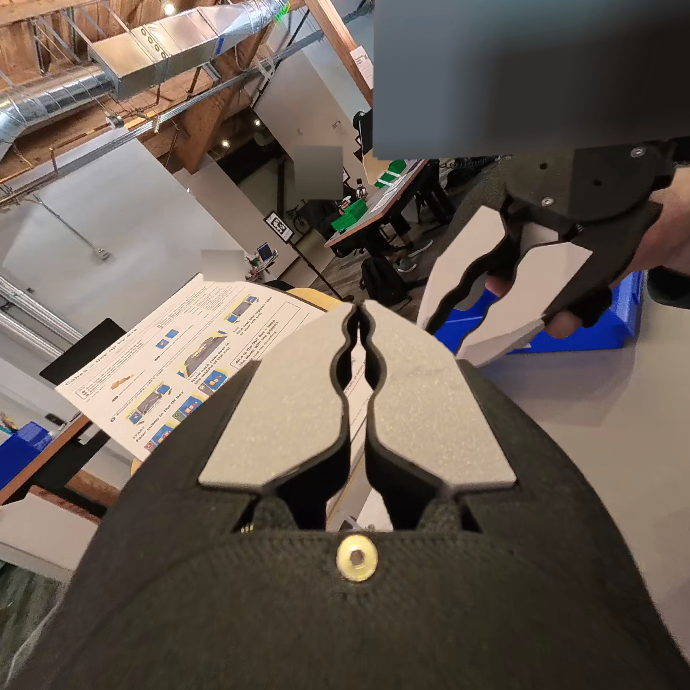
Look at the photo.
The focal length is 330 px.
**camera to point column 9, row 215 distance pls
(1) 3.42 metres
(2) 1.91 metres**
(1)

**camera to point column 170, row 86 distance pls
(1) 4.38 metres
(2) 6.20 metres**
(1)

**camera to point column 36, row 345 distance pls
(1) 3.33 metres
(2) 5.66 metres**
(1)

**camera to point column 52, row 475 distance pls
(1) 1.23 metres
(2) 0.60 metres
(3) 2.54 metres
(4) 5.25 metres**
(1)

